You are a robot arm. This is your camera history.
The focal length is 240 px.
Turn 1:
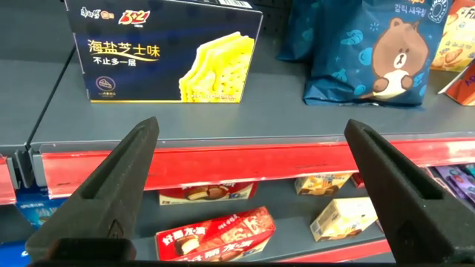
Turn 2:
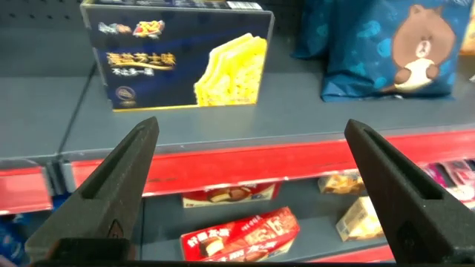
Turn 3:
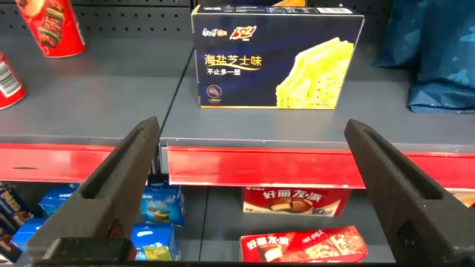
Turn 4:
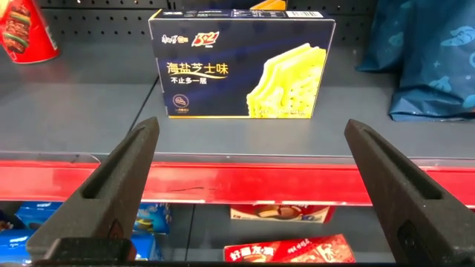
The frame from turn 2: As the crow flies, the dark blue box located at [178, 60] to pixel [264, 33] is 9.1 cm.
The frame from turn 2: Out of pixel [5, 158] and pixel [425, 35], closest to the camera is pixel [5, 158].
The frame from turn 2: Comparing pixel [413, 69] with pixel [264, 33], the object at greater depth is pixel [413, 69].
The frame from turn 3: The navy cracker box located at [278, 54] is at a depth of 25.3 cm.
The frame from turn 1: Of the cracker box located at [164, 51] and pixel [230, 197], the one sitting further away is pixel [230, 197].
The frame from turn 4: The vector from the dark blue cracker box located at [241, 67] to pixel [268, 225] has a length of 50.6 cm.
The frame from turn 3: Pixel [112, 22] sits 46.2 cm from the camera.
